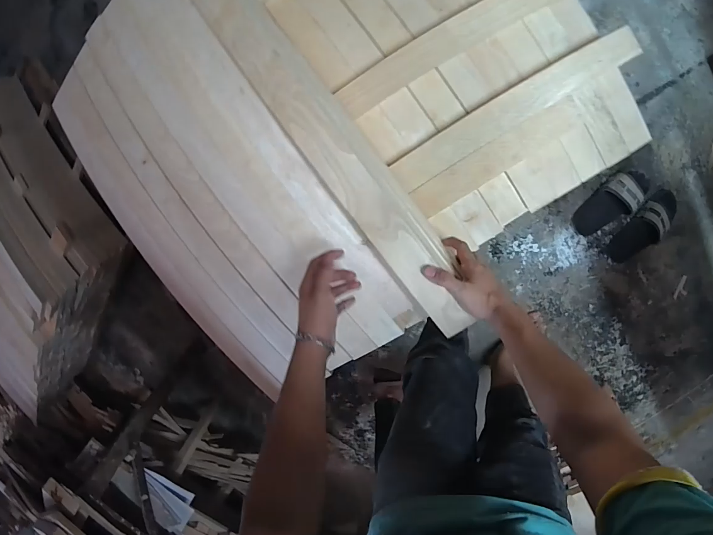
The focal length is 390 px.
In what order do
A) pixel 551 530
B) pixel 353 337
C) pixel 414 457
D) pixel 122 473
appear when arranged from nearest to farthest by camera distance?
1. pixel 551 530
2. pixel 414 457
3. pixel 353 337
4. pixel 122 473

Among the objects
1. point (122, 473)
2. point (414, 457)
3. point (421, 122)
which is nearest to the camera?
point (414, 457)

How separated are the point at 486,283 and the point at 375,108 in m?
0.343

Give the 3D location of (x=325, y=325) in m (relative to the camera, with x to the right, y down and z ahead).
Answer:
(-0.039, 0.071, 0.476)

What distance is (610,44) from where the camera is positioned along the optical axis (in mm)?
462

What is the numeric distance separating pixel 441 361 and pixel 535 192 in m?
0.349

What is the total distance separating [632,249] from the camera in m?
0.929

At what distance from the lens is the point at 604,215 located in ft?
2.980

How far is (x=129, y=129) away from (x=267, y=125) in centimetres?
28.5

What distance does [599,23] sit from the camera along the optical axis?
2.290 feet

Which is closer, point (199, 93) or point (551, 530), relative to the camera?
point (551, 530)

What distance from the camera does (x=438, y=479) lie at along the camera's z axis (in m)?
0.482

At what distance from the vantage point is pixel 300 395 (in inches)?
16.26

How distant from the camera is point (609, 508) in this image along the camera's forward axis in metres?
0.212

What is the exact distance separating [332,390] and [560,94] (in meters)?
1.220

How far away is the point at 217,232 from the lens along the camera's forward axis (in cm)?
63.5

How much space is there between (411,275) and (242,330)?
1.162ft

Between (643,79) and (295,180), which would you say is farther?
(643,79)

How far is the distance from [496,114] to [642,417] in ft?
4.622

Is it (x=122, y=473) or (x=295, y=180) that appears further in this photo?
(x=122, y=473)

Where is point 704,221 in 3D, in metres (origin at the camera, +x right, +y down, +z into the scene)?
(1.062, -0.135, 0.830)

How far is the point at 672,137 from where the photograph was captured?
0.763 metres

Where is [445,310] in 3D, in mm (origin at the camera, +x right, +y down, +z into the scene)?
(129, 63, 555)
